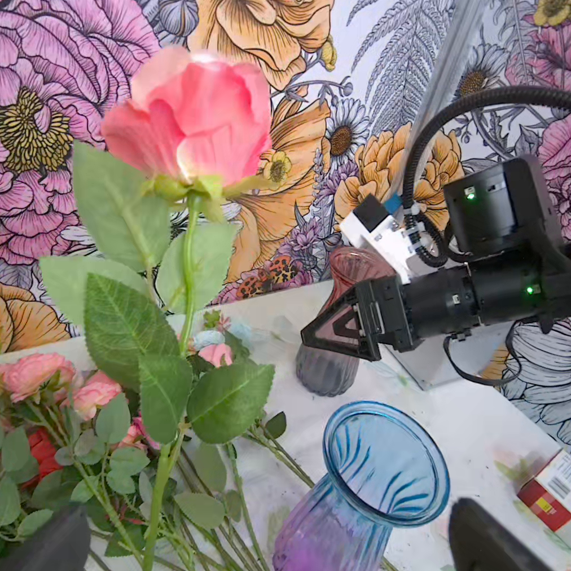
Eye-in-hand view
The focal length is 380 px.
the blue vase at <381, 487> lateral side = right
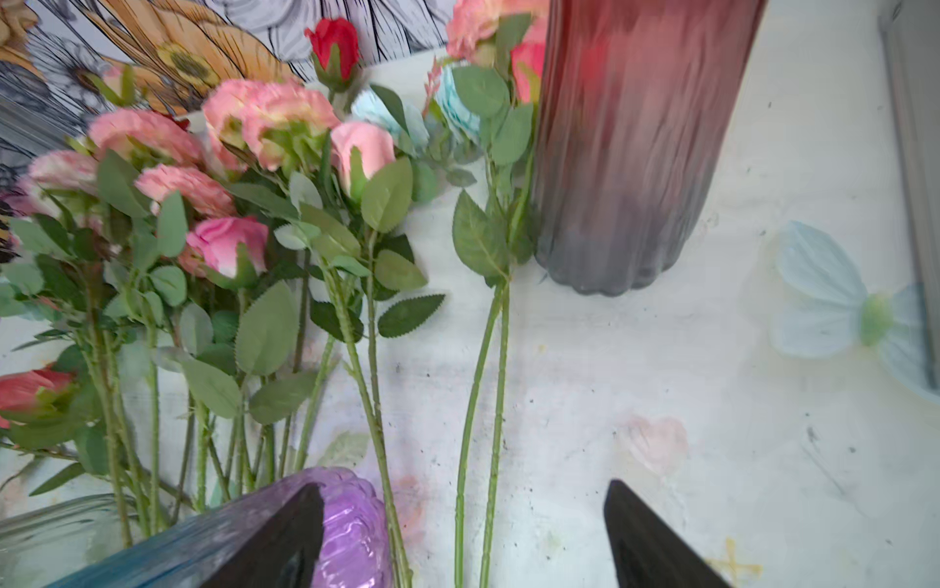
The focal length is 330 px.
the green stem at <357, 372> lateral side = left
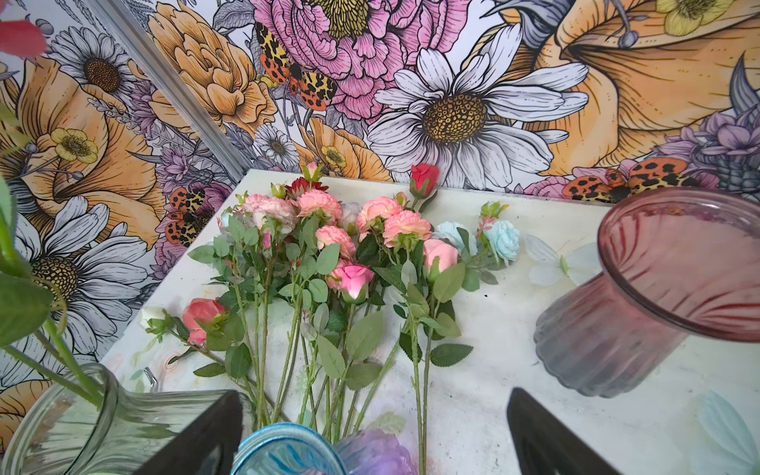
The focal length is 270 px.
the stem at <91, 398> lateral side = left
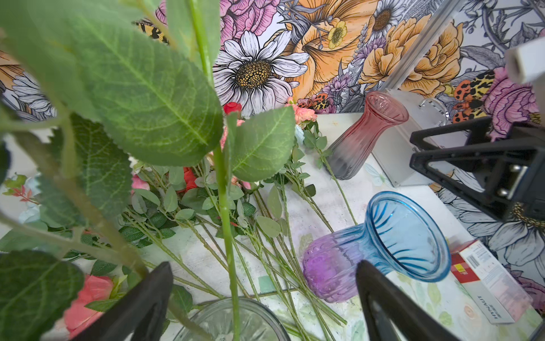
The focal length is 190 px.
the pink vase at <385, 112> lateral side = right
